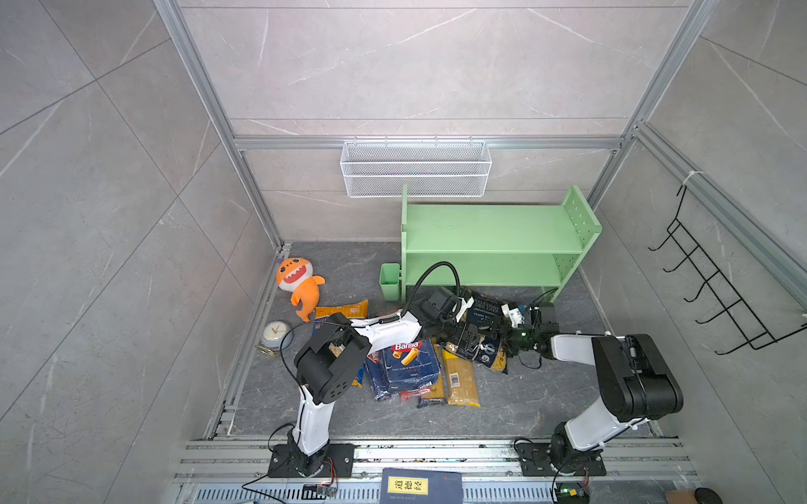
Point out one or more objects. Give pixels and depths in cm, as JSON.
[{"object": "blue Barilla spaghetti box", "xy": [380, 391], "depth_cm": 82.6}]
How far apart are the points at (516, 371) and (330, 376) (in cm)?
60.9
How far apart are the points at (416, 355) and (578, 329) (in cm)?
54.6
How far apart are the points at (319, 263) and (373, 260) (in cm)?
20.3
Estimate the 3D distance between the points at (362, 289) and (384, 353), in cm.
32.2
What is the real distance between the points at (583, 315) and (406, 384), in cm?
65.0
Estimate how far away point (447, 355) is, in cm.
89.6
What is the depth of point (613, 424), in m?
0.52
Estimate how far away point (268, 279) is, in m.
1.18
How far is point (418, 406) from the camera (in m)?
0.83
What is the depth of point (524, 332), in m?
0.83
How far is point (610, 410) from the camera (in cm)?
49.4
